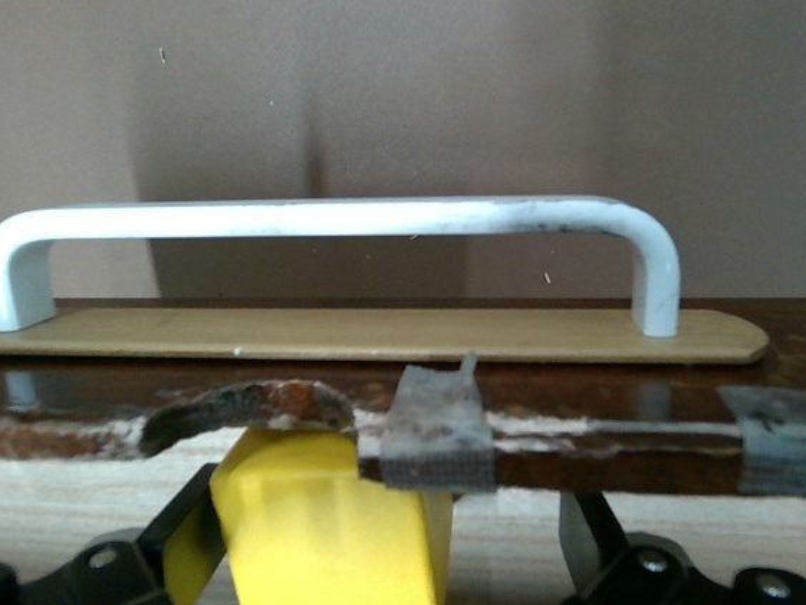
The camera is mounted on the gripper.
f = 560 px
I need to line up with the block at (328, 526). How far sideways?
1.5 cm to the left
